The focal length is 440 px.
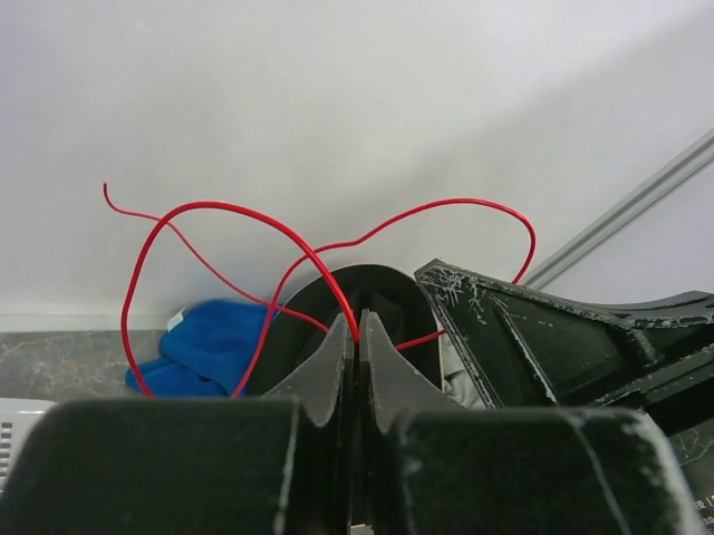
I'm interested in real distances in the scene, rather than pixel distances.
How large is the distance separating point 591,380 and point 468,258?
51.5 centimetres

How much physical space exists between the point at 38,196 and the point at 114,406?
1.383 feet

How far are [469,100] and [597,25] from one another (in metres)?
0.13

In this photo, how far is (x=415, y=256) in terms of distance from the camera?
0.63 meters

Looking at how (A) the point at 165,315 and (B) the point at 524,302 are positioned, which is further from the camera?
(A) the point at 165,315

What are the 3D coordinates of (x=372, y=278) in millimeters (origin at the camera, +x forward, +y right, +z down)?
(538, 10, 11)

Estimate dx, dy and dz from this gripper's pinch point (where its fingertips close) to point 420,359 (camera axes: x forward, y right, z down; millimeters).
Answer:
(328, 63, 80)

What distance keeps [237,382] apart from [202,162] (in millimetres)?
249

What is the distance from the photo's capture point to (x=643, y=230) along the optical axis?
0.67m

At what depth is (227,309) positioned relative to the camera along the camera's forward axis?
0.56 metres

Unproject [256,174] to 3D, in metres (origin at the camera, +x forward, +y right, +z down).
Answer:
(0.416, -0.103, -0.090)

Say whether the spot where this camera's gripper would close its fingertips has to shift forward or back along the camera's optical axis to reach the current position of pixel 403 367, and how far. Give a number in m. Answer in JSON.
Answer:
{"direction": "back", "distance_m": 0.054}

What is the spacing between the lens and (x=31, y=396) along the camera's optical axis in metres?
0.42

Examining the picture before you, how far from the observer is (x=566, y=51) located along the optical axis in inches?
16.08

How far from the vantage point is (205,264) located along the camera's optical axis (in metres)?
0.50

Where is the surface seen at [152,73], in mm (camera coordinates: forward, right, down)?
(310, -152, -141)

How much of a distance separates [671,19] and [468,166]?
230 mm

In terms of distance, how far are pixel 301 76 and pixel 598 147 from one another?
15.69 inches

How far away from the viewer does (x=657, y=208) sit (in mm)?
653

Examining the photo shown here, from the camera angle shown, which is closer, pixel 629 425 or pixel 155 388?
pixel 629 425

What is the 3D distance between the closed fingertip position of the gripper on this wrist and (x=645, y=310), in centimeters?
11.6

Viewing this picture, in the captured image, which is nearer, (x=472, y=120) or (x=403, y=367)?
(x=403, y=367)

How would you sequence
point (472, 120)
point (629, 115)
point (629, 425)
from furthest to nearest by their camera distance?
point (629, 115), point (472, 120), point (629, 425)

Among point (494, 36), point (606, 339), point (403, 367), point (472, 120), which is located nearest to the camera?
point (403, 367)

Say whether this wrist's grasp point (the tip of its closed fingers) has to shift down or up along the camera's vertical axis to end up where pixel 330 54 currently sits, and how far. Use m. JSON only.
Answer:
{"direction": "up", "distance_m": 0.187}

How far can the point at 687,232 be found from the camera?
0.62 meters

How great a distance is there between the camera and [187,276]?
509 mm
